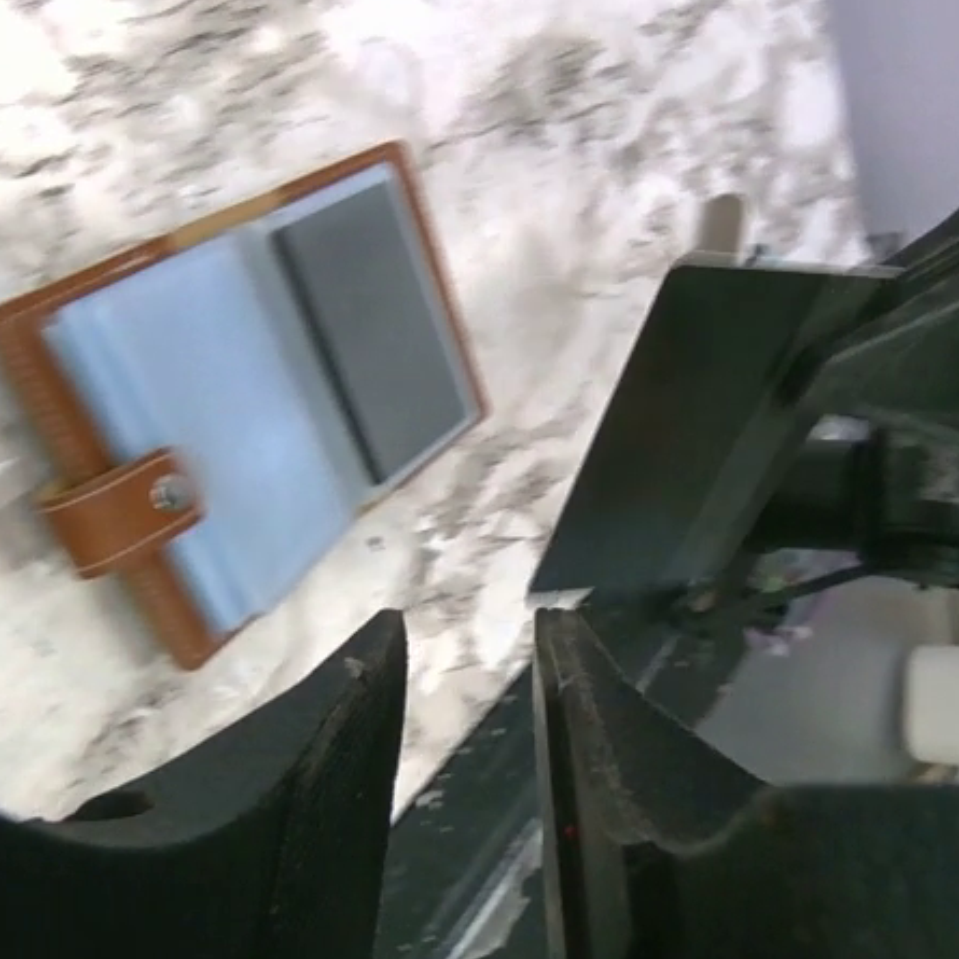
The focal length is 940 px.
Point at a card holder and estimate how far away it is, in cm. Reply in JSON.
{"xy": [242, 376], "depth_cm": 25.8}
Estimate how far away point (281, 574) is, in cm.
26.8
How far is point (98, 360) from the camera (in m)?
0.223
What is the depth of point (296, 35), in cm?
28.3
